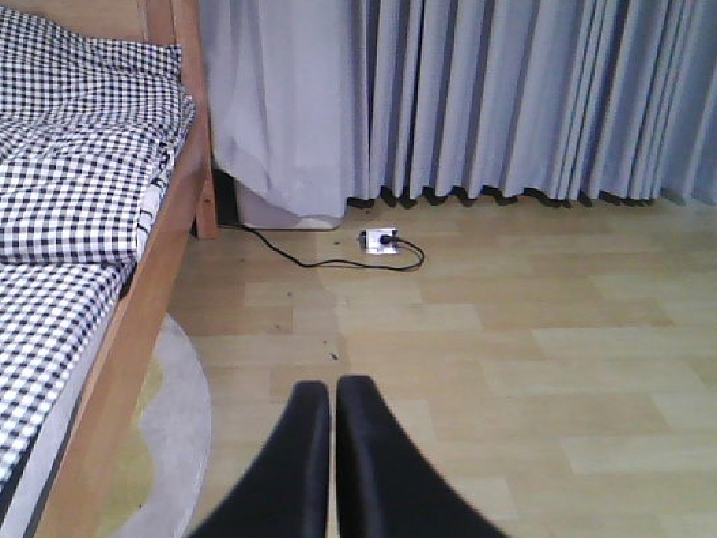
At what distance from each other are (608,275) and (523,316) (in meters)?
0.367

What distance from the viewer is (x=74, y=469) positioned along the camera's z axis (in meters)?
0.830

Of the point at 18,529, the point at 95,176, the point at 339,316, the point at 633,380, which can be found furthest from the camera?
the point at 339,316

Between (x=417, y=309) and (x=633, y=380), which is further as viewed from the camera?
(x=417, y=309)

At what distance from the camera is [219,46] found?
6.265 feet

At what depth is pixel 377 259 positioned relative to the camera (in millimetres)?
2029

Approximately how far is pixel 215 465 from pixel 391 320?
0.623 m

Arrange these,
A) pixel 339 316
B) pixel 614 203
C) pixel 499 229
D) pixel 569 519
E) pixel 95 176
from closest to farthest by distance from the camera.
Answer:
pixel 95 176 < pixel 569 519 < pixel 339 316 < pixel 499 229 < pixel 614 203

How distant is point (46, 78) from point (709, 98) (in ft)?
6.388

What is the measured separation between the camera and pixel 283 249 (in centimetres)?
206.1

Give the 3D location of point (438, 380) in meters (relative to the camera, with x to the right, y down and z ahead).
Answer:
(0.184, 0.256, 1.563)

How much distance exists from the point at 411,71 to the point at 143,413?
1.296 m

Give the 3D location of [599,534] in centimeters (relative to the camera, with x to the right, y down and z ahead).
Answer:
(42.2, 46.7, 122.6)

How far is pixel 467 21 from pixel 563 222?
72.7 cm

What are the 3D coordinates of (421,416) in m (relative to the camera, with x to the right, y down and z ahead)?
(0.134, 0.315, 1.461)

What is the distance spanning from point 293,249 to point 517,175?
32.25 inches

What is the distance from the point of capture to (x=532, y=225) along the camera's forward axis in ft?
7.412

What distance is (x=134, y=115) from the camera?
150.9 cm

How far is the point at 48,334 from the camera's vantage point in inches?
34.20

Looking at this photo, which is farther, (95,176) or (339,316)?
(339,316)

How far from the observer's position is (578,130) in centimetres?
221.7

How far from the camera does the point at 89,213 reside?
1.034 meters

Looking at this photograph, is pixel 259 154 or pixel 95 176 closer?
pixel 95 176
